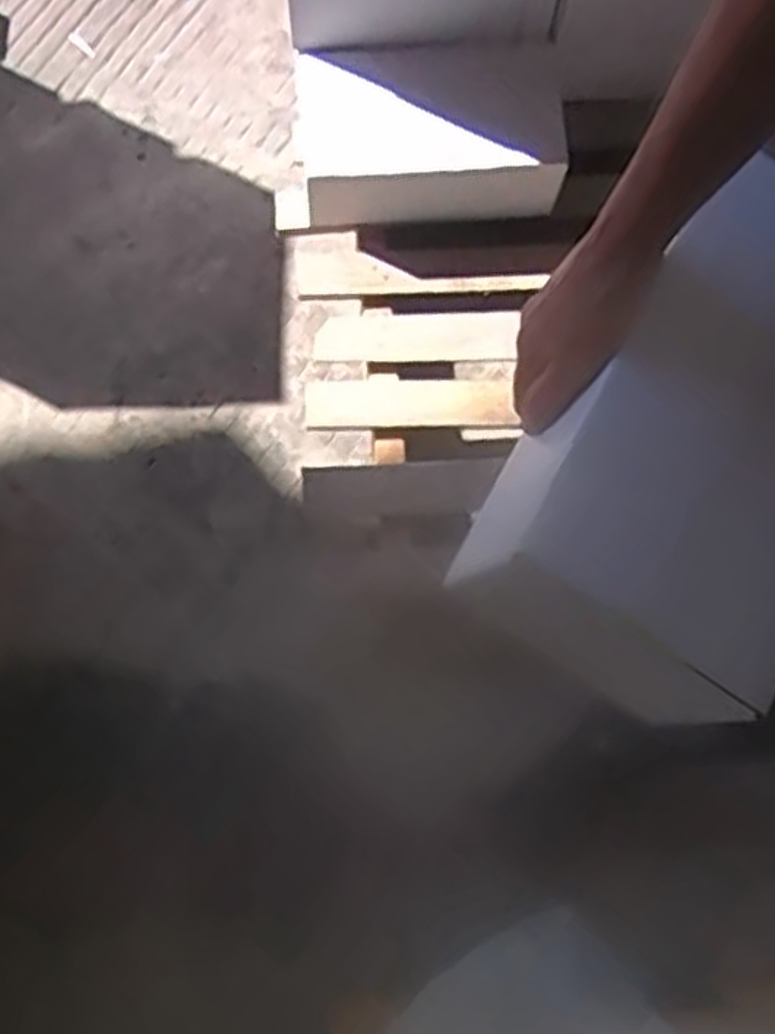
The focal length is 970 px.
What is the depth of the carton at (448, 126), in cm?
125.4
